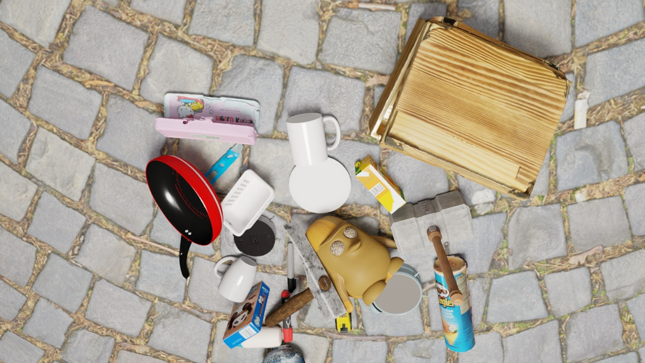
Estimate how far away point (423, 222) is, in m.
0.843
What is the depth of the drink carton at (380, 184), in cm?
97.6
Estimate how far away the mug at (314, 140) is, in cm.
94.5
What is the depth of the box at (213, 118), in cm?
94.6
